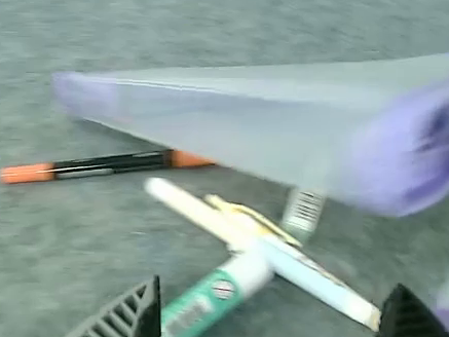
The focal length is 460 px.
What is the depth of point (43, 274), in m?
0.24
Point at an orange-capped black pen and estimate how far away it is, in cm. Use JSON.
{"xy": [162, 159], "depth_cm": 28.3}
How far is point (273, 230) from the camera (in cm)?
26.7
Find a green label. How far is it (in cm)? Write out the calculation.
Pixel: (206, 303)
Endpoints: (180, 296), (205, 329)
Span in pixels = √((205 − 180)² + (329 − 296)²) = 41 px
Real span ≈ 2.0 cm
Depth = focal length × real span / span in pixels = 460 × 2.0 / 41 = 22.4 cm
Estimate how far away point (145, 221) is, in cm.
26.8
